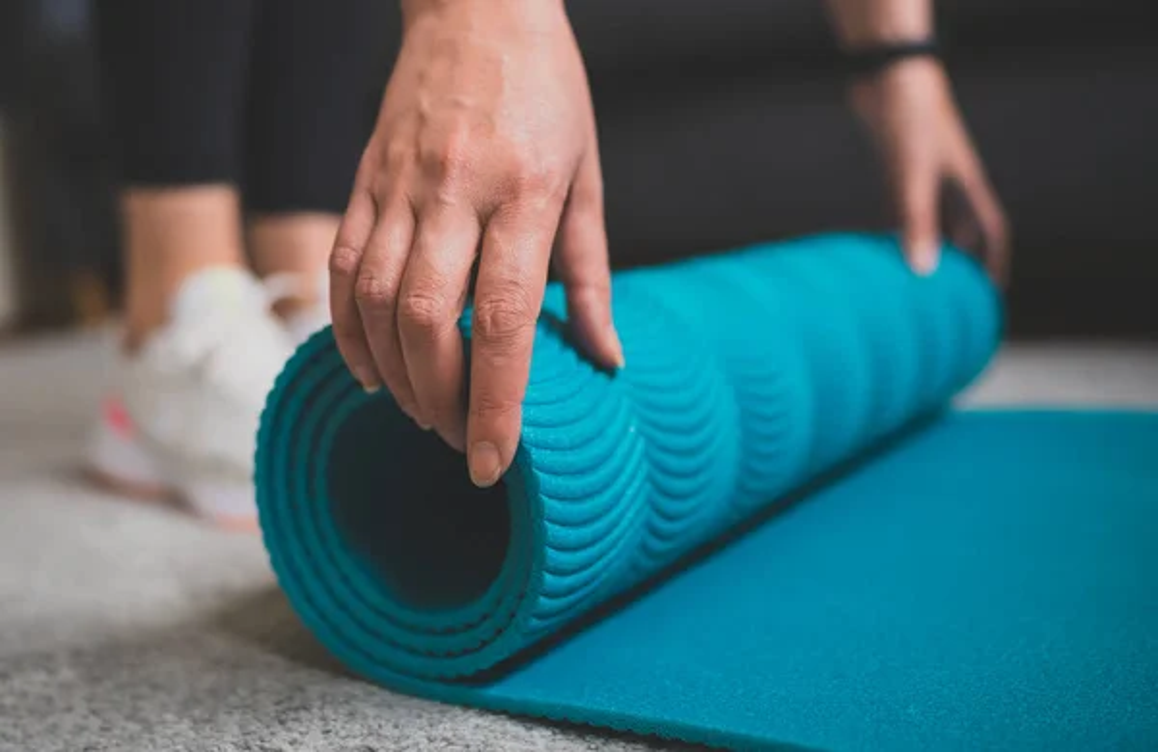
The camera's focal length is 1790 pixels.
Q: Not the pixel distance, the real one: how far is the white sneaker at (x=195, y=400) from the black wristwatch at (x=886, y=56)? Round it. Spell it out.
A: eighteen inches
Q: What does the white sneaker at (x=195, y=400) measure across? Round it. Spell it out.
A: three inches
